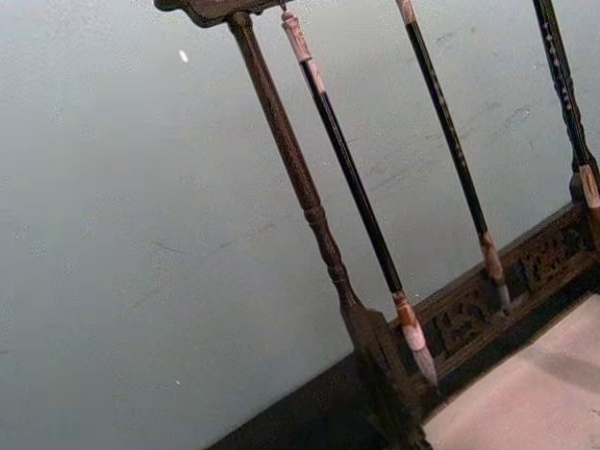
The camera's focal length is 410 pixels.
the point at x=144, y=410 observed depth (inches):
16.1
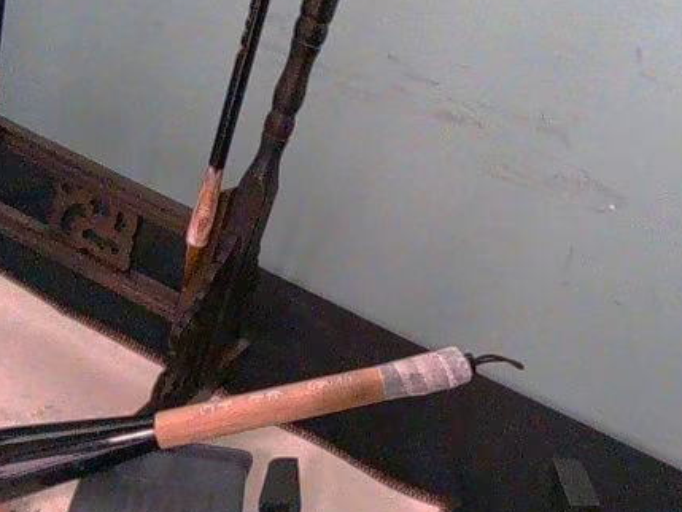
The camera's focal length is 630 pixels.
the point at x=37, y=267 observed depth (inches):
15.6
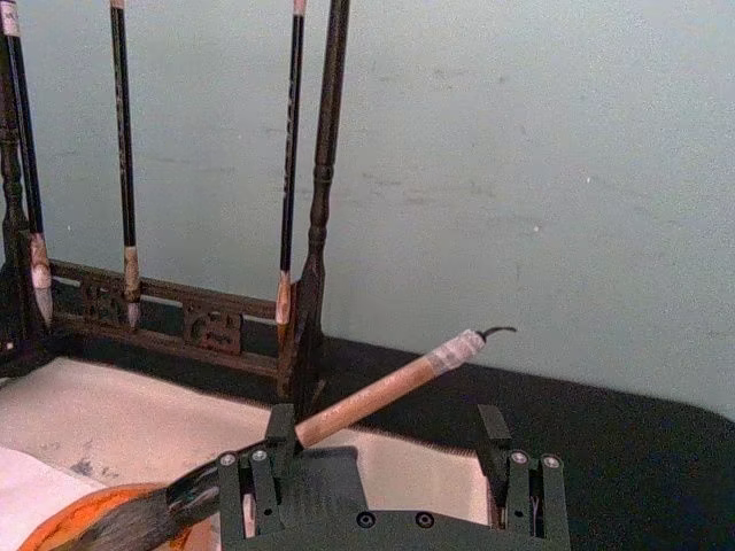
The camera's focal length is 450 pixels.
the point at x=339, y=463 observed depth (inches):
10.3
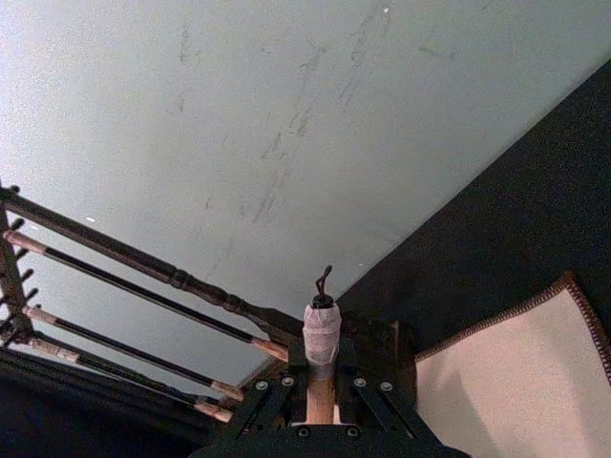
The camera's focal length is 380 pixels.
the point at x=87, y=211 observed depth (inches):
20.1
